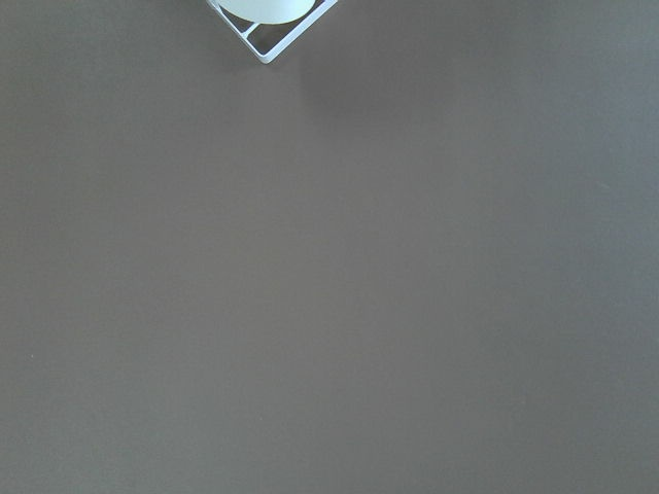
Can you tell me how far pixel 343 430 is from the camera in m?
0.402

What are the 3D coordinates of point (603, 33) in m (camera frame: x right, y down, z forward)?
(0.228, -0.180, 0.396)

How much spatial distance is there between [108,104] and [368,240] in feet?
0.828

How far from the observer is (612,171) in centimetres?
39.5

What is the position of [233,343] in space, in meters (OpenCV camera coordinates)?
(-0.082, 0.079, 0.406)

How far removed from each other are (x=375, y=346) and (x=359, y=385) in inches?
1.39

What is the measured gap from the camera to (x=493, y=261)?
398 mm

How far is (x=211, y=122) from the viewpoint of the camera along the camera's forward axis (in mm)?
409

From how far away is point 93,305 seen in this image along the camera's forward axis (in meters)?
0.412

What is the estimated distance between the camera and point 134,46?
412 millimetres

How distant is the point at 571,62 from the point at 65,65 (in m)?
0.432

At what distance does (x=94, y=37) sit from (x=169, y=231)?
0.594 feet

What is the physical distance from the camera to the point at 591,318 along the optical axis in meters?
0.395

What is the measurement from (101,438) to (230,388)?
12.0 centimetres

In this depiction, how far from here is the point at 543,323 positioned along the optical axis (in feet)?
1.300

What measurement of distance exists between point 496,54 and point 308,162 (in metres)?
0.181

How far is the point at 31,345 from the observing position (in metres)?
0.414

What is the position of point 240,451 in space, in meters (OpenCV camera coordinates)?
(-0.076, 0.171, 0.405)
